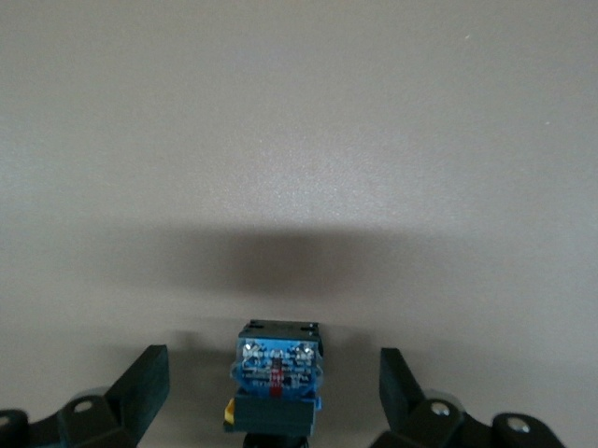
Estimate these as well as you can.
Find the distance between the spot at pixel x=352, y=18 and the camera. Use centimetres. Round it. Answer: 17
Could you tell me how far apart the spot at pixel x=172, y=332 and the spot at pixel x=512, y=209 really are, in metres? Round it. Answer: 0.17
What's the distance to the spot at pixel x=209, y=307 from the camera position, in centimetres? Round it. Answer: 17
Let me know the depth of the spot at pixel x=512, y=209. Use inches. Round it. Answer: 7
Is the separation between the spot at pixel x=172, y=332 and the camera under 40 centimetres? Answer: yes
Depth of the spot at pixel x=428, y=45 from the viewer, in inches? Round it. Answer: 7
